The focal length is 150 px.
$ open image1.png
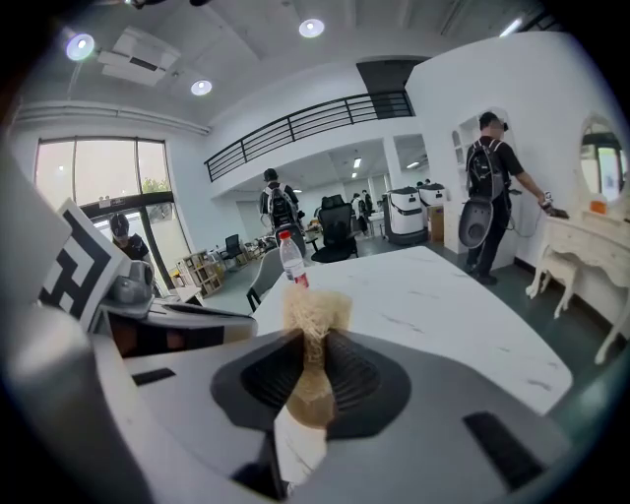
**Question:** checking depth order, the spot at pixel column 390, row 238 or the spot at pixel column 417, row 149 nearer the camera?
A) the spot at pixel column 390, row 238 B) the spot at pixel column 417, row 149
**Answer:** A

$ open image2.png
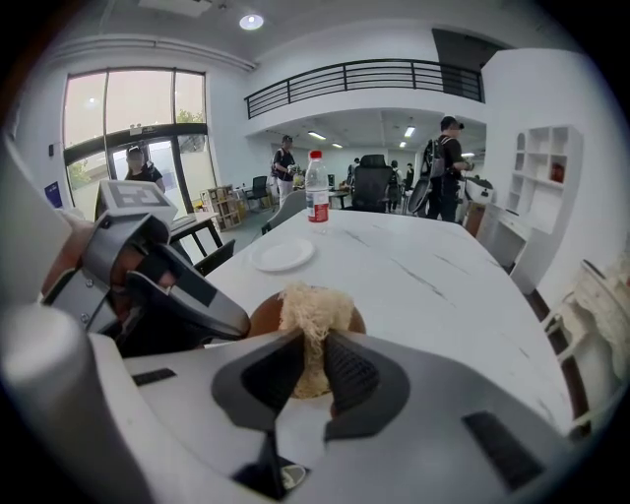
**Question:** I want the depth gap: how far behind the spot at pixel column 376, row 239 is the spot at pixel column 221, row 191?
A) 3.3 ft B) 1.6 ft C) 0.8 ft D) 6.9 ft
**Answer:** D

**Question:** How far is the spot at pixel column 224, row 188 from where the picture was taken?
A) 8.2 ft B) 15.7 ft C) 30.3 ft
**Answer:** A

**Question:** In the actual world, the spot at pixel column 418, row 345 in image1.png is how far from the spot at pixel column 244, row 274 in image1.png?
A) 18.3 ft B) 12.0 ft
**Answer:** B

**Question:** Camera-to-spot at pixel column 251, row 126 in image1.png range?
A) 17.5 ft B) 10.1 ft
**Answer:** B

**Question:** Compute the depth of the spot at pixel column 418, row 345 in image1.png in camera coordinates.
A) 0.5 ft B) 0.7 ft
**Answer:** B

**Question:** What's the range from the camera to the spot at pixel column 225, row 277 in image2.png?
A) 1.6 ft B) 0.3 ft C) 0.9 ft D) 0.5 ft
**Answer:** C

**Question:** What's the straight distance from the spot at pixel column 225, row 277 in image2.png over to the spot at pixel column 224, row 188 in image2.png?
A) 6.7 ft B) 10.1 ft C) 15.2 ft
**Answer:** B

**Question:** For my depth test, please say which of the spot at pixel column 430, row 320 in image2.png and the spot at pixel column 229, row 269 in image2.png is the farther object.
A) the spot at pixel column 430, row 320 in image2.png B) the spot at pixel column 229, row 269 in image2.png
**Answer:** B

